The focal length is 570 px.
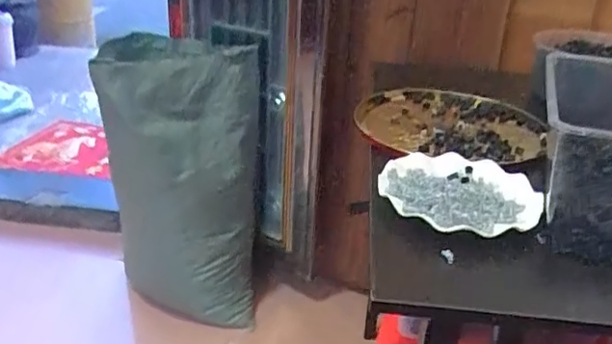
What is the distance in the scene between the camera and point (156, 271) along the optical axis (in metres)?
1.457

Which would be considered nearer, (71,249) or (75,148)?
(71,249)

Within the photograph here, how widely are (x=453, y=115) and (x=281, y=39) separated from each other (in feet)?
1.518

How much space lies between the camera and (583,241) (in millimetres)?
598

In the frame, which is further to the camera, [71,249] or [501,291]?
[71,249]

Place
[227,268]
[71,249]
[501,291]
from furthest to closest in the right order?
[71,249]
[227,268]
[501,291]

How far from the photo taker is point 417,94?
1043 millimetres

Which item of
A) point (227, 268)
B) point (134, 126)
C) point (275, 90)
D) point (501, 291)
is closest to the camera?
point (501, 291)

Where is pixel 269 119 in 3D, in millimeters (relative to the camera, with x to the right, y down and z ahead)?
(-94, -135, 1455)

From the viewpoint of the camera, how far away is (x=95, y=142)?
2404mm

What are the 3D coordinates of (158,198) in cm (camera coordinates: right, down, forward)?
(-33.9, 6.2, 130.8)

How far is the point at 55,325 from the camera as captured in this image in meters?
1.617

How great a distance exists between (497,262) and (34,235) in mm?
1599

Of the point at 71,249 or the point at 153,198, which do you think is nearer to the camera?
the point at 153,198

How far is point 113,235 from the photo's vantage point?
179.7cm

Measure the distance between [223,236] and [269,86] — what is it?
0.409 m

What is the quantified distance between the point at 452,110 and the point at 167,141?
0.637 meters

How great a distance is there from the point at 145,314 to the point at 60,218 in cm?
48.7

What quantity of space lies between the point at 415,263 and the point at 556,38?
775mm

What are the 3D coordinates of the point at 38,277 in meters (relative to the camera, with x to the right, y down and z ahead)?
(-0.792, 0.310, 1.678)

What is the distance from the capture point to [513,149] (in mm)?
833

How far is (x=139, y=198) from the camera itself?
1.344 m

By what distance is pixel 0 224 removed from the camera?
1833 millimetres
